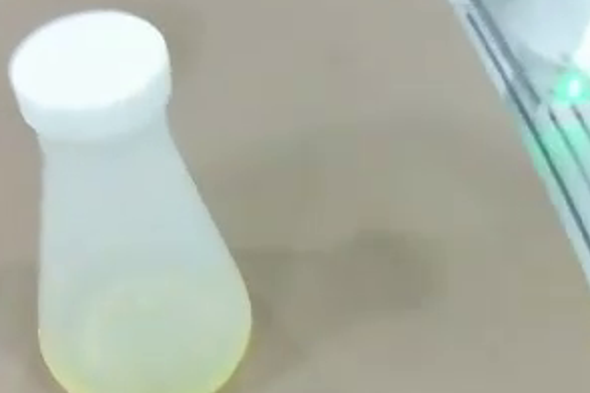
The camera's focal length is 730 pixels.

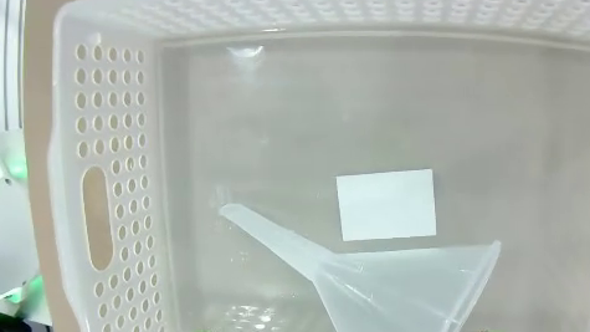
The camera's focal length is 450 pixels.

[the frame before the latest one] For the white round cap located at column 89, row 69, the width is 5.0 centimetres.
